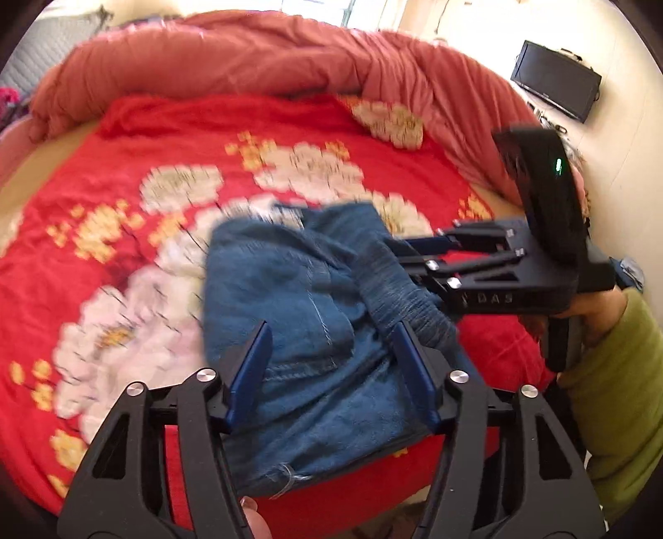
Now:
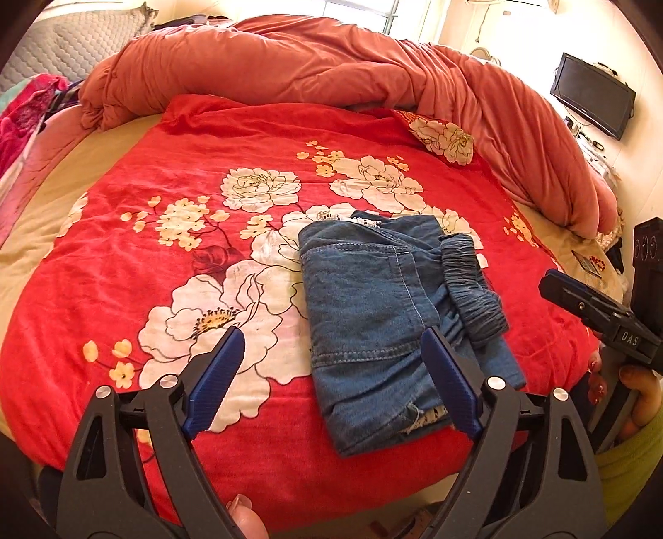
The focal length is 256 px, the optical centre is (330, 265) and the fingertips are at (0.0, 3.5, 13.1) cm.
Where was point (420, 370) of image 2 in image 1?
[327, 399]
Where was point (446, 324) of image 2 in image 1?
[362, 340]
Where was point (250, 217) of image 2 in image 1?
[163, 220]
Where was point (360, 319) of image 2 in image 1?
[259, 331]
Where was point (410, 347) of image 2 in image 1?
[309, 369]
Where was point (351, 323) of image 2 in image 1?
[248, 336]
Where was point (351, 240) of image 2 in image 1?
[258, 239]
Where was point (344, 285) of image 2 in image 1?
[245, 291]
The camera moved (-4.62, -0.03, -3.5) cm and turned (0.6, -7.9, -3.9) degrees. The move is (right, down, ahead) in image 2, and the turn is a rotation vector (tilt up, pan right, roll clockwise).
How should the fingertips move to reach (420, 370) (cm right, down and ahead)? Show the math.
Same point in image 1: (327, 399)
Lens distortion: too large to triangulate
Depth by eye ≈ 14.7 cm
Right of the camera ≈ 5.8 cm
Down from the camera ≈ 6.8 cm
From the fingertips = (right, down, depth) − fingertips = (5.8, 6.8, 14.7) − (0.0, 3.5, 13.1) = (5.8, 3.3, 1.6) cm
Is that point where the fingertips would close? no
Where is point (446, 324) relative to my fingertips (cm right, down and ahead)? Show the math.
Same point in image 1: (362, 340)
Lens distortion: too large to triangulate
Depth by eye ≈ 16.9 cm
Right of the camera ≈ 8.4 cm
Down from the camera ≈ 4.4 cm
From the fingertips = (right, down, depth) − fingertips = (8.4, 4.4, 16.9) − (0.0, 3.5, 13.1) = (8.4, 0.9, 3.8) cm
Is that point where the fingertips would close? no
